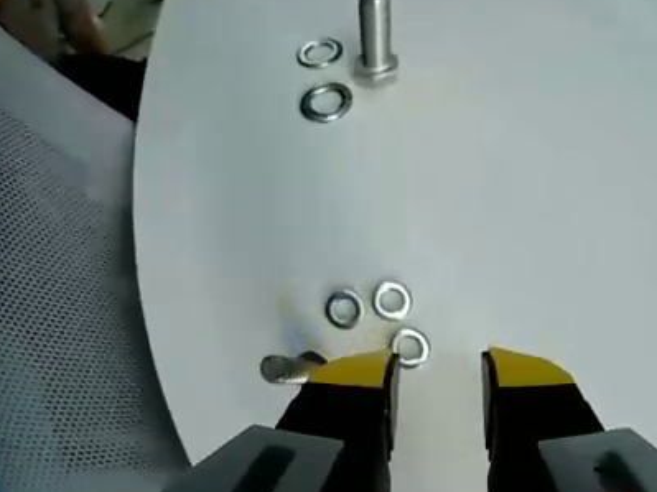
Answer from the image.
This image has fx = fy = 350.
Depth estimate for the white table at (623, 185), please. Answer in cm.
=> Approximately 15.7 centimetres.
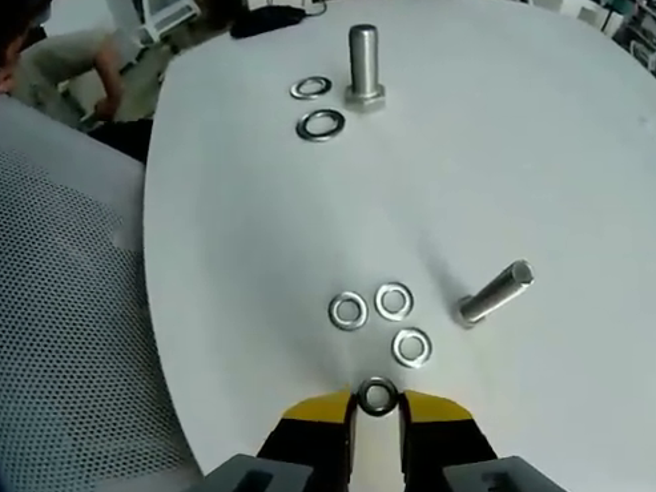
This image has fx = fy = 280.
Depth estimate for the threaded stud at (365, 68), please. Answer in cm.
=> Approximately 16.3 centimetres.
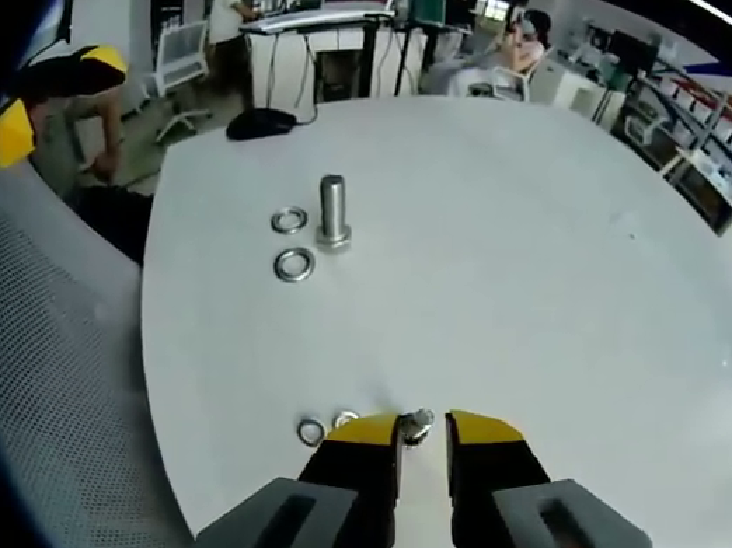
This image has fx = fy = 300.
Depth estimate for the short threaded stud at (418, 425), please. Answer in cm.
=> Approximately 11.7 centimetres.
